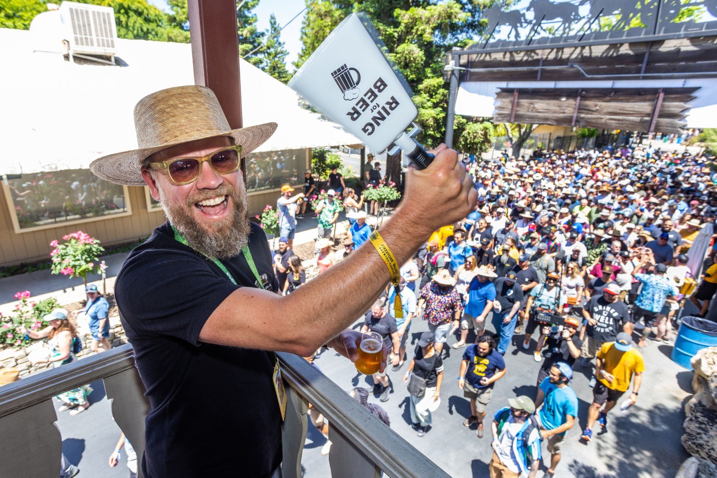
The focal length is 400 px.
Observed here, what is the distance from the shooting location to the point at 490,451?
500 cm

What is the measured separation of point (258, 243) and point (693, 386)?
6.91m

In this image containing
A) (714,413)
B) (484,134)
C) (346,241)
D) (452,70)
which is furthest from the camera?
(484,134)

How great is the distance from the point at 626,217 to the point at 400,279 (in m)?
11.2

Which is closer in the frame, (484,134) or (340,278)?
(340,278)

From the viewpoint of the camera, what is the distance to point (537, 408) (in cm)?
550

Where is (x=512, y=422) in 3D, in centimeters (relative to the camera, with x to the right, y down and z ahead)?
(170, 203, 440)

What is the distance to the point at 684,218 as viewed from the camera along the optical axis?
970 cm

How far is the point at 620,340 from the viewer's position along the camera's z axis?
522cm

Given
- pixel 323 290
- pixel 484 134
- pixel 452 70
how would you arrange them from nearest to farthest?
pixel 323 290 → pixel 452 70 → pixel 484 134

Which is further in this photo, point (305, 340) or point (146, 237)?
point (146, 237)

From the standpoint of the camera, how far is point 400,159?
15.8m

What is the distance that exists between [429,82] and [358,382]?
34.4 ft

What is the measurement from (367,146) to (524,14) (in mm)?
4103

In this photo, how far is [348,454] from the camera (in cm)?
135

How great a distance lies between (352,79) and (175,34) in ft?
93.1

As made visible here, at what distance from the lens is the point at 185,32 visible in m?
24.7

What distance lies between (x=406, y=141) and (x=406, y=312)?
538cm

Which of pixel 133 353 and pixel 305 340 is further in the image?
pixel 133 353

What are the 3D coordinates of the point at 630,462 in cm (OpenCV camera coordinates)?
(334, 274, 488)

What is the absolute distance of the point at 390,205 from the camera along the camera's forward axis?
49.6ft

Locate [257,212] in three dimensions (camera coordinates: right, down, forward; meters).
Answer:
(-3.46, -0.92, 13.60)

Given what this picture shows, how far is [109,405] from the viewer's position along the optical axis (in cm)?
555
